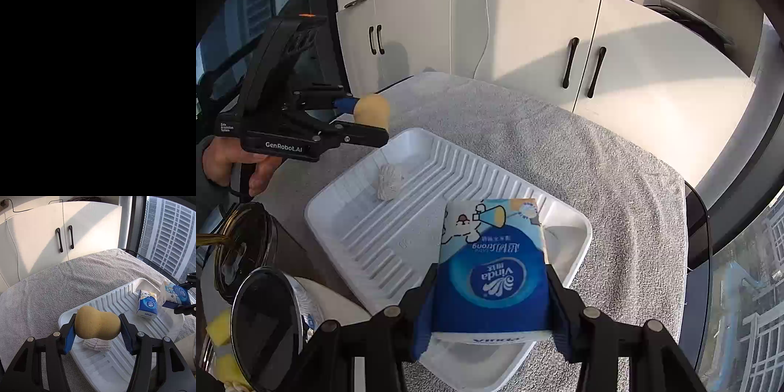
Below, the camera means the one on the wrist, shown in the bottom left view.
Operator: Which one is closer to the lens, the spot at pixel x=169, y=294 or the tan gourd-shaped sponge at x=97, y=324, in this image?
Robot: the tan gourd-shaped sponge at x=97, y=324
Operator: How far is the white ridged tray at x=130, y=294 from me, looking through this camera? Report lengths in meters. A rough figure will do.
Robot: 0.26 metres
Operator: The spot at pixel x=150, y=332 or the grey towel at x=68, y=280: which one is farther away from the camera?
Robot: the grey towel at x=68, y=280
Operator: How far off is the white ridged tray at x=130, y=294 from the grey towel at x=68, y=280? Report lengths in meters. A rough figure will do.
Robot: 0.20 metres
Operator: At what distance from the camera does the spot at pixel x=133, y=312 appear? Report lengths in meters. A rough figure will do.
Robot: 0.22 metres
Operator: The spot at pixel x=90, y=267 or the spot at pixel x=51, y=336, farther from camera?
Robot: the spot at pixel x=90, y=267
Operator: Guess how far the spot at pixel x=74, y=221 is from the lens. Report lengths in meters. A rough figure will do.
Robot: 0.34 metres
